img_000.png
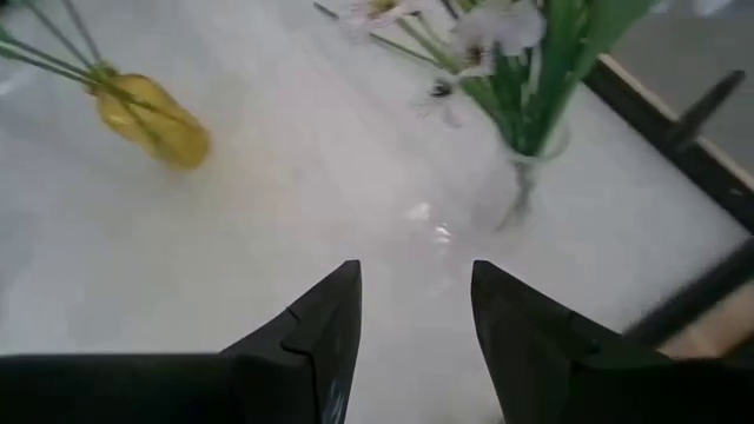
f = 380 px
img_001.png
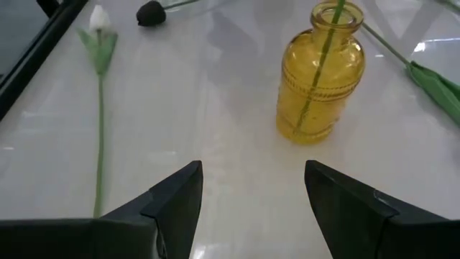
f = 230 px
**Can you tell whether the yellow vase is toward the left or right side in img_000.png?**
left

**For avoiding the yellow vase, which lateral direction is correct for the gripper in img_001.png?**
left

